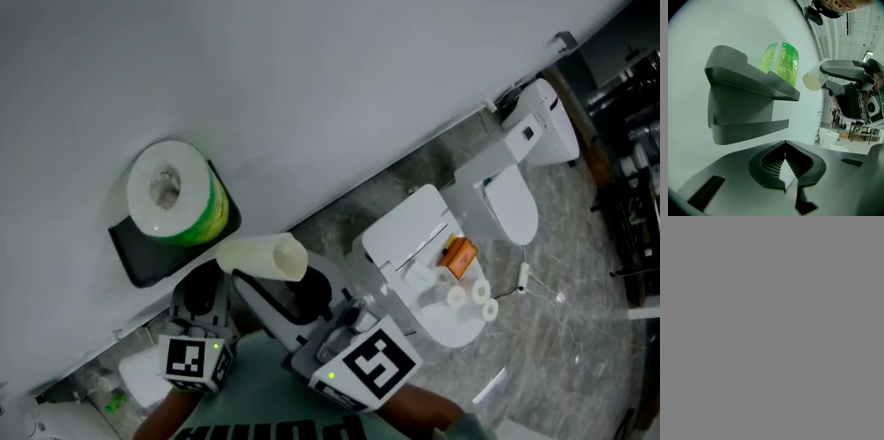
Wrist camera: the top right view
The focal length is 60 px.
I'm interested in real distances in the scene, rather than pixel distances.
The distance of the spot at pixel (739, 138) from the spot at pixel (802, 95) is about forty centimetres.
As far as I can tell, the grey wall holder at (743, 105) is fourteen centimetres from the camera.
In this image, the depth of the spot at pixel (776, 102) is roughly twenty-two centimetres.
The camera sees the spot at pixel (781, 50) at a depth of nine centimetres.
Relative to the spot at pixel (790, 88), the spot at pixel (807, 96) is further back by thirty-six centimetres.
Measured point to point, the grey wall holder at (743, 105) and the spot at pixel (807, 96) are forty-seven centimetres apart.
Relative to the spot at pixel (739, 138), the spot at pixel (802, 95) is further back by thirty-two centimetres.
The spot at pixel (792, 88) appears at a camera distance of eleven centimetres.
